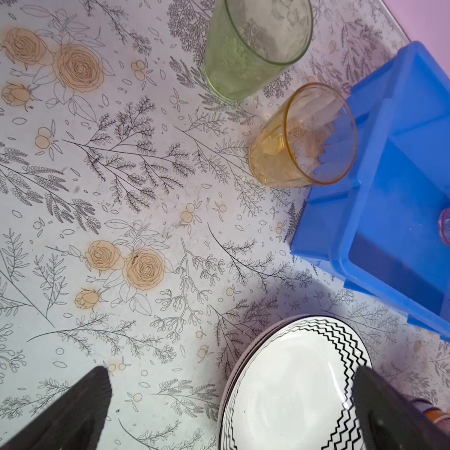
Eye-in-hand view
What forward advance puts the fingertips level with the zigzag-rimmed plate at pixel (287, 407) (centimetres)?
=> 12.6 cm more.
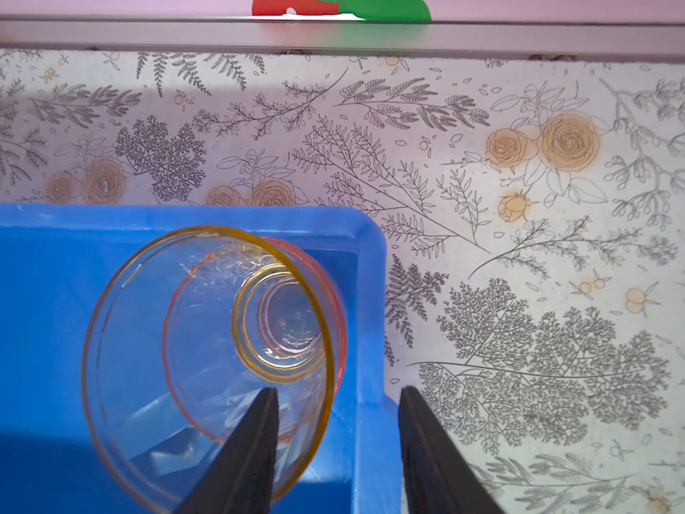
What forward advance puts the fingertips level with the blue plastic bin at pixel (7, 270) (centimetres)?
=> 15.8 cm more.
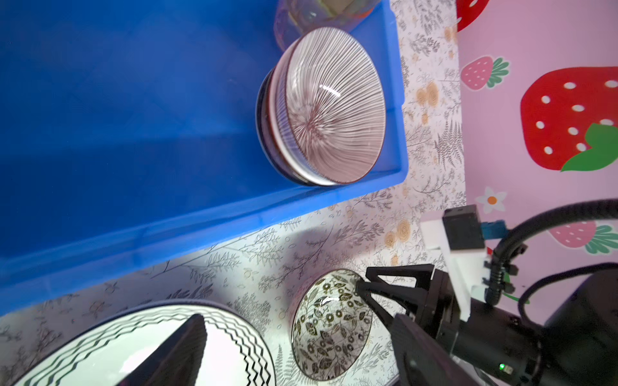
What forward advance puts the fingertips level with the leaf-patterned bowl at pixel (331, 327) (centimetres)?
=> 12.6 cm more.
